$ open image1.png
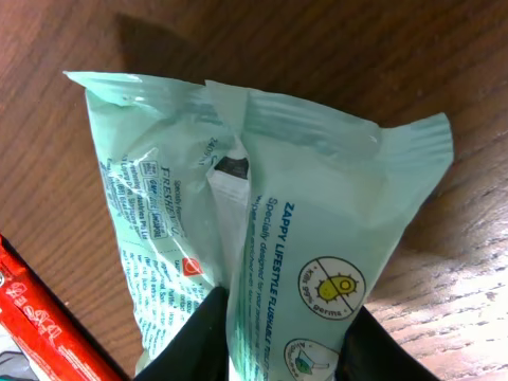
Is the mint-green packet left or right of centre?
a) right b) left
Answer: a
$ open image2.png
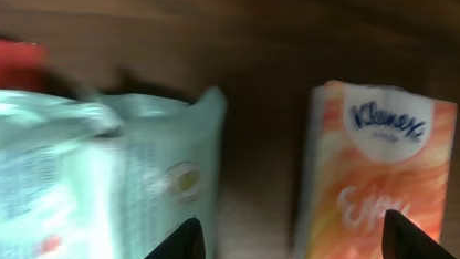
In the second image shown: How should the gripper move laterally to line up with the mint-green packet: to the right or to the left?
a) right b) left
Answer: b
